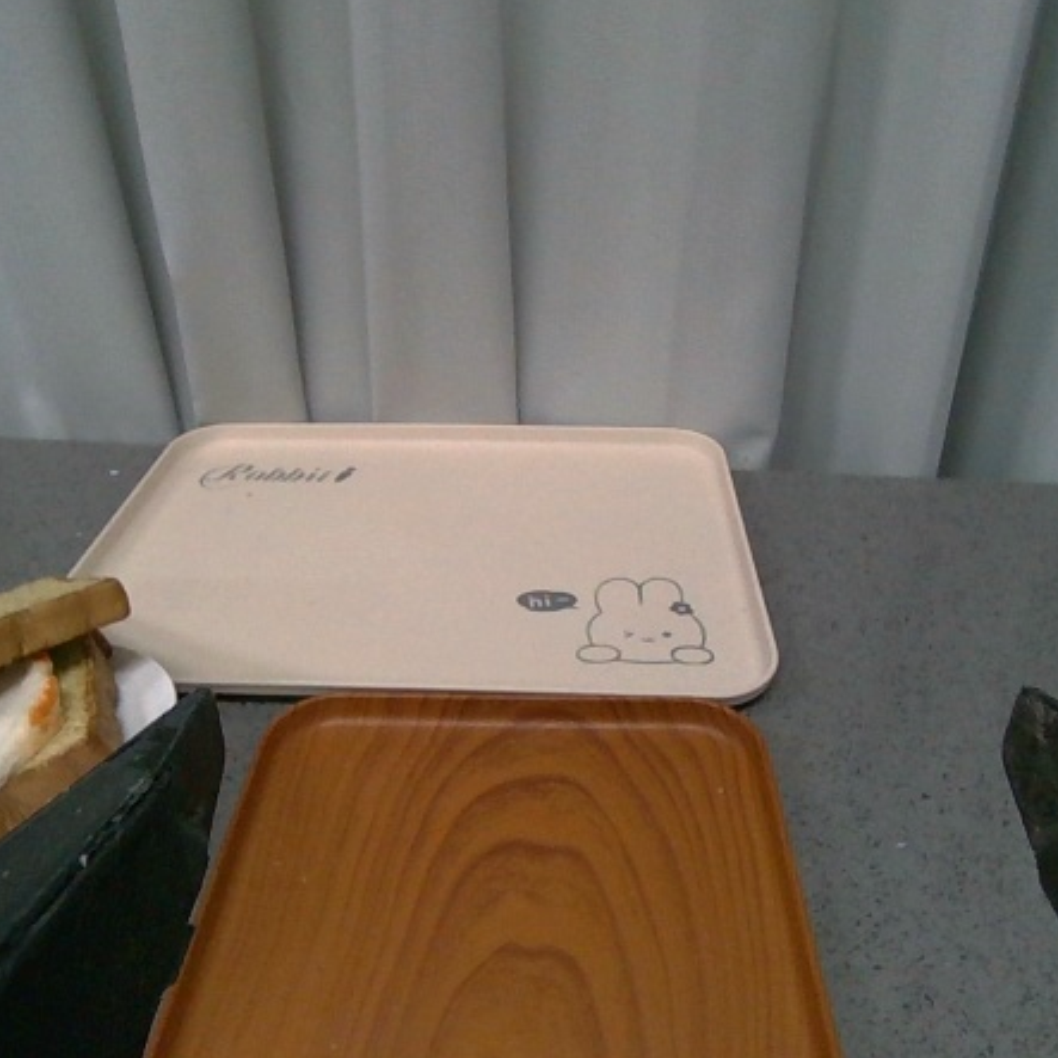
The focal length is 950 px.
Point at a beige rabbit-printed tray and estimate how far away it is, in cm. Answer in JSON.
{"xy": [290, 557], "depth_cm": 55.3}
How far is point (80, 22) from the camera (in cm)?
55.2
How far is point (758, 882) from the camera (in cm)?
36.3
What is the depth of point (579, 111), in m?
0.55
